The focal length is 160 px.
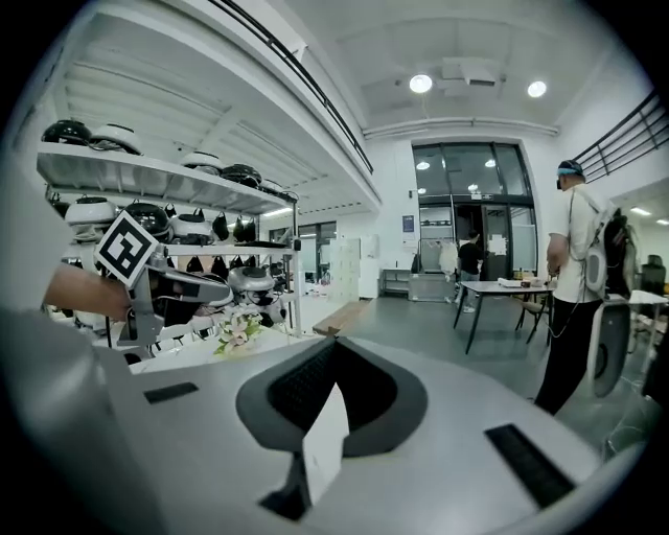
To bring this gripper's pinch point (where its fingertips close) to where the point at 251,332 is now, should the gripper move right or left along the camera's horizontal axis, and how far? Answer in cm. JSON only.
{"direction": "left", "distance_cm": 26.8}

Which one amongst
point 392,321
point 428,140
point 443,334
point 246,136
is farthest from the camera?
point 428,140

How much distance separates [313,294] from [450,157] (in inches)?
242.26

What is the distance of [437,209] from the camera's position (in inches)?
148.41

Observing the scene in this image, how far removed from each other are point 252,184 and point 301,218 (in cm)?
475.1

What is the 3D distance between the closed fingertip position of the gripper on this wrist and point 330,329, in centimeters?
270.1

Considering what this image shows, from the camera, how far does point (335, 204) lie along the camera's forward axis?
4.641 m

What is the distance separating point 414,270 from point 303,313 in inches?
116.41

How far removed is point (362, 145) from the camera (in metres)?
3.978

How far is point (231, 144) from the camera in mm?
1664

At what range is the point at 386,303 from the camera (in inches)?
141.50

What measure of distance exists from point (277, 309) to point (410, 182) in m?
4.463

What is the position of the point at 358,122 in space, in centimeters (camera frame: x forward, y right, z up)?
(376.4, 64.7, 415.5)

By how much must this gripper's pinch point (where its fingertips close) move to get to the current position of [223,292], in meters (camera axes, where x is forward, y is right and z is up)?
(0.087, -0.152, 0.012)

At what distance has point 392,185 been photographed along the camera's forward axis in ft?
13.372

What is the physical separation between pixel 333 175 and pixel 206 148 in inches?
71.23

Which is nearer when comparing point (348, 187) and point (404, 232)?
point (348, 187)

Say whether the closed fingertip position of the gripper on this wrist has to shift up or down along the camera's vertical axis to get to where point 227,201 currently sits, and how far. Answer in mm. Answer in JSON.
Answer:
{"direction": "up", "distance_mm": 578}

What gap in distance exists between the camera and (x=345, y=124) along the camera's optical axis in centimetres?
262.6

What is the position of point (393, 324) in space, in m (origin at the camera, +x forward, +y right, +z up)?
(2.427, 0.944, -1.012)

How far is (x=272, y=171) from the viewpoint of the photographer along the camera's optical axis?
2.571m

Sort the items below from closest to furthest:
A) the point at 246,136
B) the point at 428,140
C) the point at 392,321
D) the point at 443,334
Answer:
1. the point at 246,136
2. the point at 443,334
3. the point at 392,321
4. the point at 428,140

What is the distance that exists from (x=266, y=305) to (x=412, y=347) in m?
1.737

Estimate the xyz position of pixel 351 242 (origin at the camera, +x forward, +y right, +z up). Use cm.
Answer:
(429.4, 42.7, 55.0)

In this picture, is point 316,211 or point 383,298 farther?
point 316,211

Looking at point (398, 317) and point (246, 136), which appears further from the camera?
point (398, 317)

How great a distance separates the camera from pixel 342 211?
482.4 centimetres
